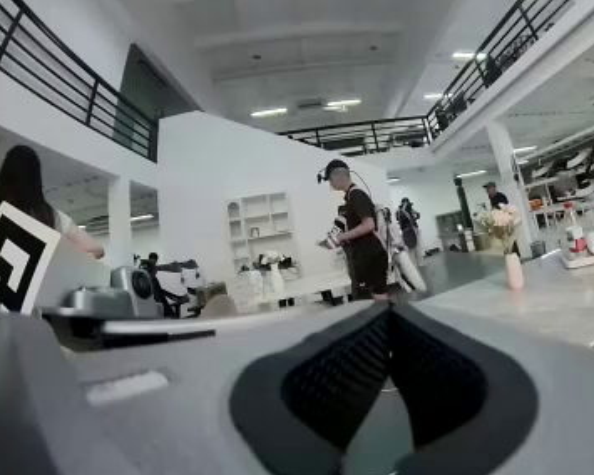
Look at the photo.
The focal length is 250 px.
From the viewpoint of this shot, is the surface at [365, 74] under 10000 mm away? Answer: Yes.
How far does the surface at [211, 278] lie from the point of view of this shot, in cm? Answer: It's 418.1 cm away.
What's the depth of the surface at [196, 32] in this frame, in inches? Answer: That's 199.4 in.
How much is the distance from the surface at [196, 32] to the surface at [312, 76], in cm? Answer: Close to 340.0 cm.
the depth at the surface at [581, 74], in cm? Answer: Its depth is about 139.9 cm.
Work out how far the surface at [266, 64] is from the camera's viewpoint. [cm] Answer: It's roughly 621.7 cm from the lens.
